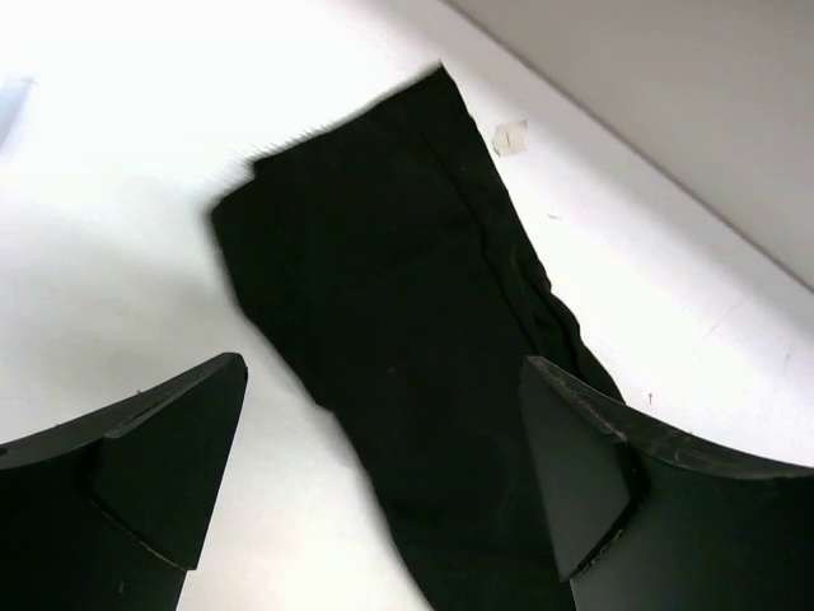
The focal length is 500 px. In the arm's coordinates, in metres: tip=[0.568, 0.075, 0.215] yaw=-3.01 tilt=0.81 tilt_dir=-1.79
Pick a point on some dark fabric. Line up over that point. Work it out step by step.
Dark fabric: at (379, 257)
Going straight down, the gripper lands at: (290, 297)
Gap right in the image ≈ 0.059 m
Gap up in the image ≈ 0.026 m
Image right, in the arm's axes = (cos(yaw), sin(yaw)) = (cos(-3.01), sin(-3.01)) = (-0.991, -0.131)
Image up, in the arm's axes = (-sin(yaw), cos(yaw)) = (0.131, -0.991)
Move = gap right × image right + gap up × image up = 0.059 × (-0.991, -0.131) + 0.026 × (0.131, -0.991) = (-0.055, -0.033) m
Target = tip + move = (0.568, 0.075) + (-0.055, -0.033) = (0.513, 0.042) m
Distance to move = √((-0.055)² + (-0.033)²) = 0.064 m
Lined up already (within 0.02 m)? 0.064 ≥ 0.02, so no
